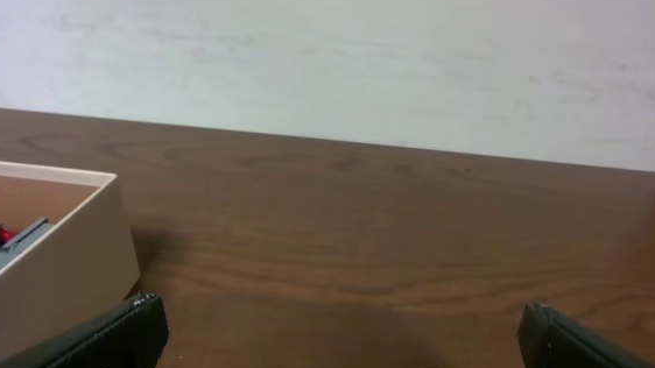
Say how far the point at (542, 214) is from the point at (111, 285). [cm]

47.5 cm

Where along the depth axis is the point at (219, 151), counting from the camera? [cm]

55.2 cm

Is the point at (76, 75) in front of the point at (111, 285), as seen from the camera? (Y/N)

N

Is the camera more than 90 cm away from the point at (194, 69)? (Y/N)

N

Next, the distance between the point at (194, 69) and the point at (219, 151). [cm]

13.5 cm

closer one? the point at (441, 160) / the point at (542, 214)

the point at (542, 214)

